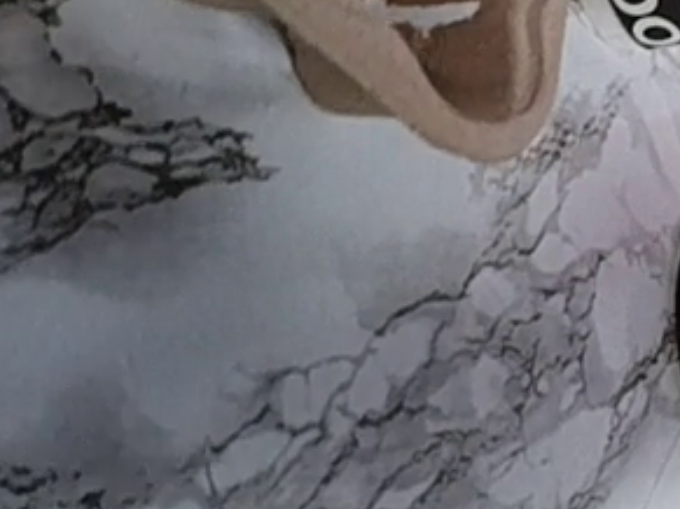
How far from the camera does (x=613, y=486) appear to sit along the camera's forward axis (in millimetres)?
259

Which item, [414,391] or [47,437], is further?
[414,391]

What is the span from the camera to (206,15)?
0.163m

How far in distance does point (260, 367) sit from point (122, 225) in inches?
1.63

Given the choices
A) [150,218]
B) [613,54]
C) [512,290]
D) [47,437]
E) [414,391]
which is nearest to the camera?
[47,437]

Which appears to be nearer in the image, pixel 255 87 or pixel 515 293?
pixel 255 87

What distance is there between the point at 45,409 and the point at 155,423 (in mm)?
22

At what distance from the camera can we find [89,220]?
0.138m

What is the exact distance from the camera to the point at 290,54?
0.178m

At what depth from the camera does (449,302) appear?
0.206 metres

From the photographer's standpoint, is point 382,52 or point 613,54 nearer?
point 382,52

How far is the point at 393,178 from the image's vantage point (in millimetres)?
197

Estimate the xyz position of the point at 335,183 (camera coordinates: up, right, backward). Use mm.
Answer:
(17, -1, -183)

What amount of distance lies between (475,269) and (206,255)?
0.290ft

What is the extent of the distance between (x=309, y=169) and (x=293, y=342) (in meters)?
0.039

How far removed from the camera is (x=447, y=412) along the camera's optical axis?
200 mm

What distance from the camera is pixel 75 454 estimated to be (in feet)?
0.426

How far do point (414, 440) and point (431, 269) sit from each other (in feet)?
0.144

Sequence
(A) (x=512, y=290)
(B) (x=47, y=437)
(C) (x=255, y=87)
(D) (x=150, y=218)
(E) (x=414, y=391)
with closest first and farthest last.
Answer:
(B) (x=47, y=437)
(D) (x=150, y=218)
(C) (x=255, y=87)
(E) (x=414, y=391)
(A) (x=512, y=290)

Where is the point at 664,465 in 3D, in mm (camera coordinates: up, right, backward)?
(-83, 132, -293)

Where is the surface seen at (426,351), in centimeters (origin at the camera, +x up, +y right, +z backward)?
(-2.4, 2.2, -19.7)

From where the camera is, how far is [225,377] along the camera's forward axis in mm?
154

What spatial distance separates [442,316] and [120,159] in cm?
9.7
